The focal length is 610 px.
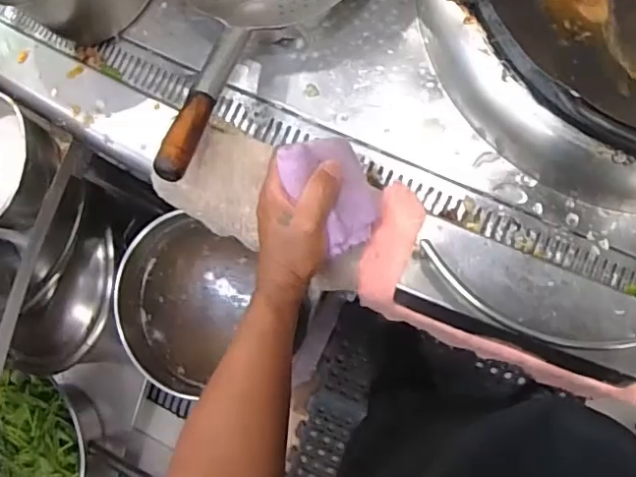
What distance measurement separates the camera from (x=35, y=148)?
2.254 feet

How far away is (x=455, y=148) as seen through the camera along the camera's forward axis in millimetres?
643

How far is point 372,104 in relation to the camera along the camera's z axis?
66.2cm

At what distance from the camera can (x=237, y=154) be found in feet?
2.047

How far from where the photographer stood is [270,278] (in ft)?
1.716

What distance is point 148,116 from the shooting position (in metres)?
0.650

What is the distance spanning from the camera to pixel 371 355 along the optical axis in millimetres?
1361

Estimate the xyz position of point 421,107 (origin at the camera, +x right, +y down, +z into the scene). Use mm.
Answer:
(113, -145, 653)

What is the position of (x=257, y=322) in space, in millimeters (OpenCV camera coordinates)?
(-52, 68, 499)

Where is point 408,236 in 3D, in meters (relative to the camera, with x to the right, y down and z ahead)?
(0.086, -0.002, 0.572)

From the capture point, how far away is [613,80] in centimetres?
52.1

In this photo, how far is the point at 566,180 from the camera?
1.963ft
